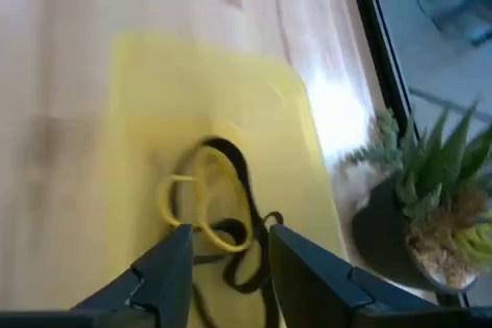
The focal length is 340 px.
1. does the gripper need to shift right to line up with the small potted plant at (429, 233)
Yes.
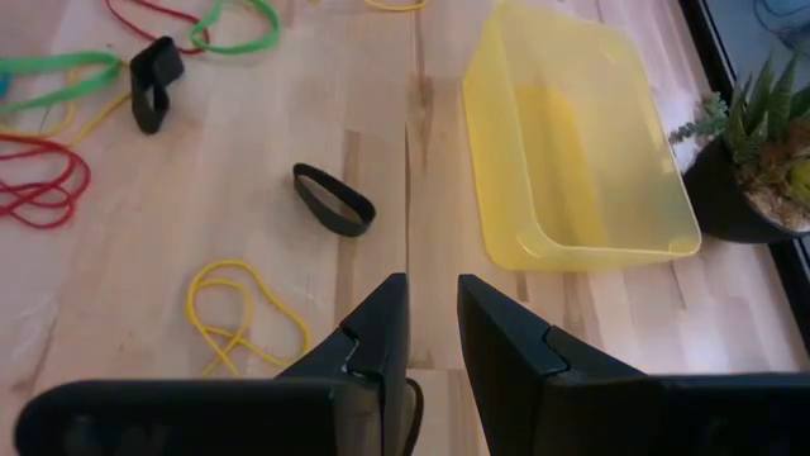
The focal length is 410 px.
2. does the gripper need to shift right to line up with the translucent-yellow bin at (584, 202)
Yes.
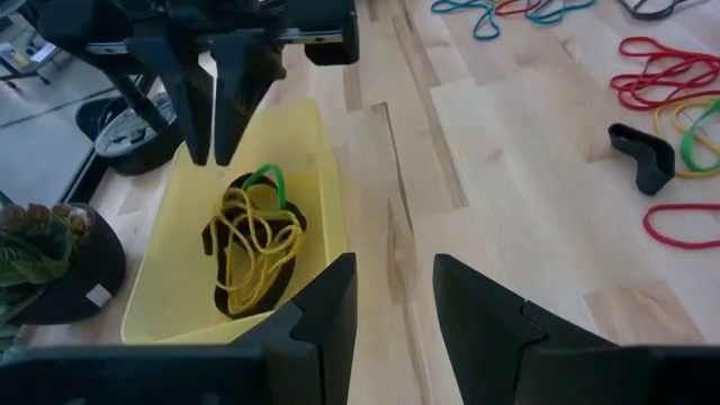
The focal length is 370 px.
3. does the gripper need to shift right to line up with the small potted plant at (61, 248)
No.
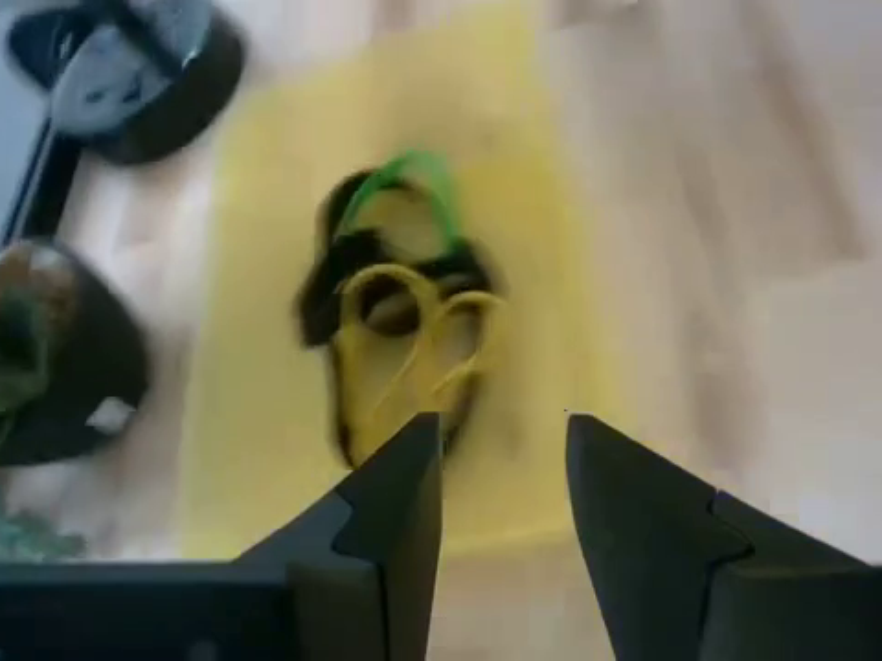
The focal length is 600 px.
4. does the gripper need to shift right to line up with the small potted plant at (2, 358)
No.
